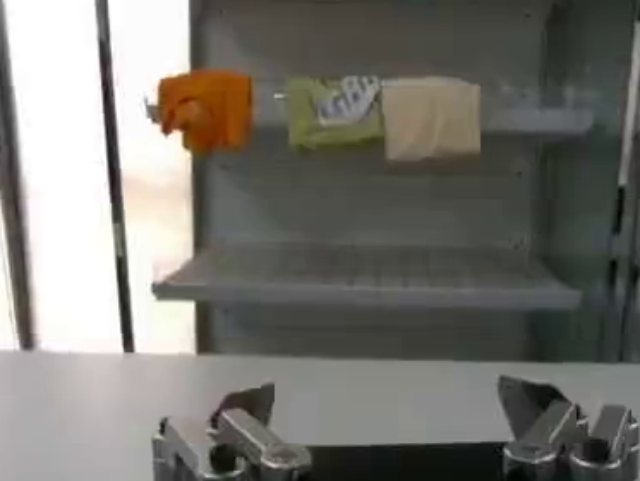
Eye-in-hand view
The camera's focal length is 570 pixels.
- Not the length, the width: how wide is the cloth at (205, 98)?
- 186 millimetres.
